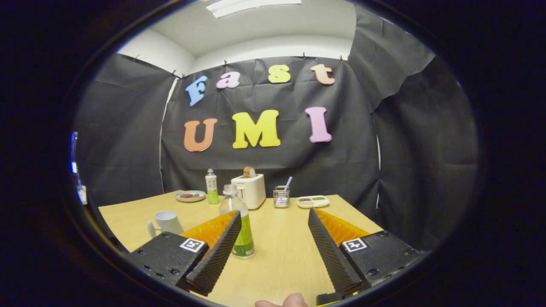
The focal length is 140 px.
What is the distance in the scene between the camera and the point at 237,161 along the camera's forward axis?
3.057 feet

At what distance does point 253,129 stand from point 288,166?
383 mm

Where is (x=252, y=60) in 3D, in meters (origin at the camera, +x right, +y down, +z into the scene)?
(-0.242, -1.104, 1.032)

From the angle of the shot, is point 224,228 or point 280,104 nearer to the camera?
point 224,228

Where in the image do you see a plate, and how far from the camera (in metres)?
(190,196), 0.681 metres

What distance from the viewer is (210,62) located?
110.2 cm

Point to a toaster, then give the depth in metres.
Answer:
(249, 190), 0.610 metres

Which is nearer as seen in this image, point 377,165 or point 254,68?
point 377,165

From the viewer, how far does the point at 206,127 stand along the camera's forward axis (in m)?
0.977

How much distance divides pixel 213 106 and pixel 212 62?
0.817 m

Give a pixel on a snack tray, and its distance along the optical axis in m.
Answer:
(313,201), 0.607 m

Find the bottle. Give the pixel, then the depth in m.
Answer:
(245,234), 0.227 m

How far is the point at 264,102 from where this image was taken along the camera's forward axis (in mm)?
974

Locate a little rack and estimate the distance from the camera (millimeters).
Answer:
(281, 197), 634 millimeters

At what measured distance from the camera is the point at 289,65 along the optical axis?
3.280 ft

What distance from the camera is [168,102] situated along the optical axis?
103.9cm

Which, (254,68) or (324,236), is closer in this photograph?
(324,236)

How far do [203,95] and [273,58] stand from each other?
2.606ft

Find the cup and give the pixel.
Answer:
(167, 221)

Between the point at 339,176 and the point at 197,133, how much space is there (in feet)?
3.755

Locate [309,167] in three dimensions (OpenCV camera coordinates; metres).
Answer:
(0.214, 0.086, 0.895)

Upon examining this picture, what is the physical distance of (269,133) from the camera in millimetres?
944

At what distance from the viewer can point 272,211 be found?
582mm
